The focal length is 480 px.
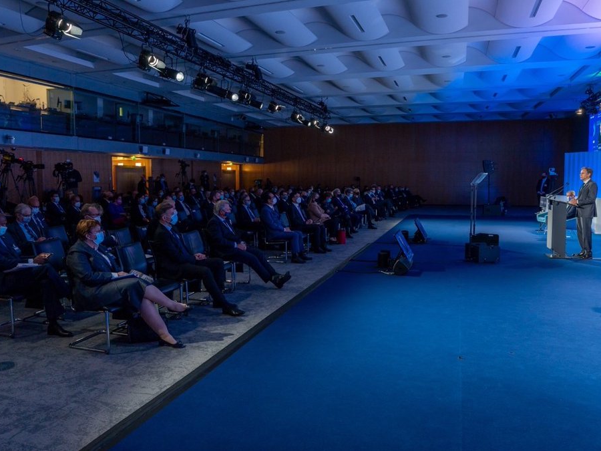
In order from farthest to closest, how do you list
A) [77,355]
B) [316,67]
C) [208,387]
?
1. [316,67]
2. [77,355]
3. [208,387]

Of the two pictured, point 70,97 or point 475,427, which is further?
point 70,97

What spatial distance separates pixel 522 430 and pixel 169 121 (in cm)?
1691

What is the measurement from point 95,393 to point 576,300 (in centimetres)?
541

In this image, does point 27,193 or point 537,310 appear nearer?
point 537,310

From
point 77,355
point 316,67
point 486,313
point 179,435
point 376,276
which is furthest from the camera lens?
point 316,67

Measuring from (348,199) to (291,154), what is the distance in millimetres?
12671

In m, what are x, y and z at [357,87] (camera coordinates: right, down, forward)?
(1.76, -4.24, 14.86)

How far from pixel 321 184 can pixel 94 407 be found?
73.3 ft

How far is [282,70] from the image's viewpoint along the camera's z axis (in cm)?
1222

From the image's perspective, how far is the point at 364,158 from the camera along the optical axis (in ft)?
80.2

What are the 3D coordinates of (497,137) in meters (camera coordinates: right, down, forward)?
(9.22, -4.12, 22.42)

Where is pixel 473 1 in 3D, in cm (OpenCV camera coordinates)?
(292, -378, 810)

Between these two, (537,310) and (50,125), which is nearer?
(537,310)

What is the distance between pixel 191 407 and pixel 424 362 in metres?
1.88

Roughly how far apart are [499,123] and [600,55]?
12193 mm

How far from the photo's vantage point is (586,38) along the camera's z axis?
944cm

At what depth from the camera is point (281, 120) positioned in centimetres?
2273

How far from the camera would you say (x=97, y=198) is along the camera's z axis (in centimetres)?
1476

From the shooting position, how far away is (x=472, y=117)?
21.5 metres

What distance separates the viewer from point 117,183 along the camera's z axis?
17.3 metres

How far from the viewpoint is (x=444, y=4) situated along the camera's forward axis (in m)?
7.38

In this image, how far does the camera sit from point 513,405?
315cm
